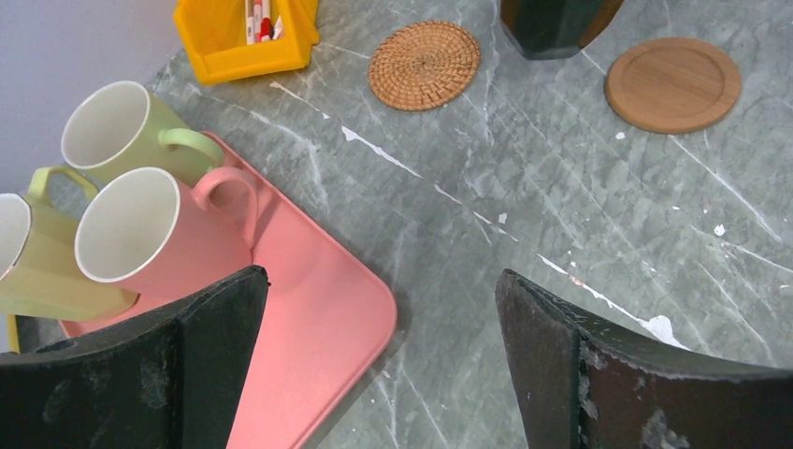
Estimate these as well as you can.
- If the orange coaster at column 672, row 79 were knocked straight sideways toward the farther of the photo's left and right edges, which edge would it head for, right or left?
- left
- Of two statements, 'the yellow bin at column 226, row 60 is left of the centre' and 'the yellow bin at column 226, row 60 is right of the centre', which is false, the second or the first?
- the second
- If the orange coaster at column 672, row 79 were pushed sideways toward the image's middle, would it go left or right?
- left
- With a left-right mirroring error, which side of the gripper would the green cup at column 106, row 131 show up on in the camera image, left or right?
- right
